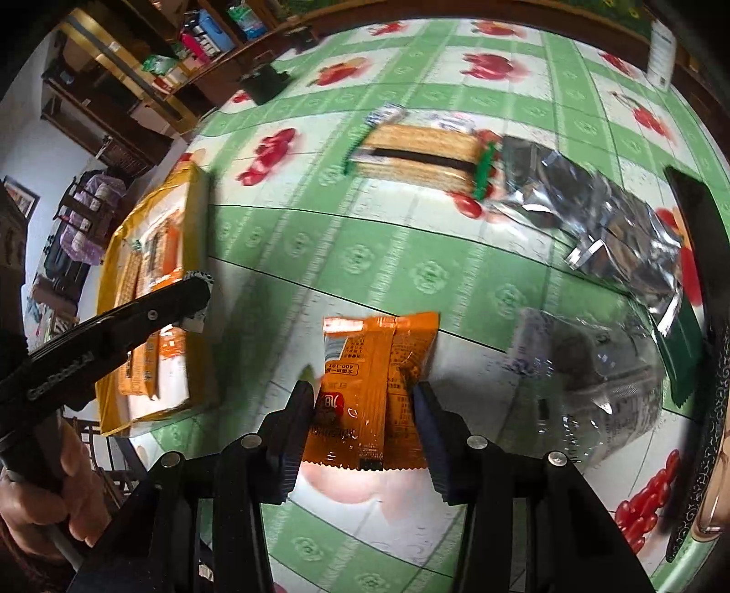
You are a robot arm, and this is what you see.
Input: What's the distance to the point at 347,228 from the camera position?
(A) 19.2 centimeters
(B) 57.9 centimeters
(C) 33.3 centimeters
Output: (A)
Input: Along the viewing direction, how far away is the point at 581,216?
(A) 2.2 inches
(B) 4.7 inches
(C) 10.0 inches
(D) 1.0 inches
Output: (B)
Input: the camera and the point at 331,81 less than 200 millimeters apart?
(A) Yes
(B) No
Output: (B)
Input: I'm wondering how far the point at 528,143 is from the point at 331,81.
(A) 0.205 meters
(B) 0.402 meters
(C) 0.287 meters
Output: (C)
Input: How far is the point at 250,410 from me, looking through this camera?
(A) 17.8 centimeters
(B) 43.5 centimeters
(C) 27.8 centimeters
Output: (A)
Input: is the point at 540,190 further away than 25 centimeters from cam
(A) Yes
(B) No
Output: (B)
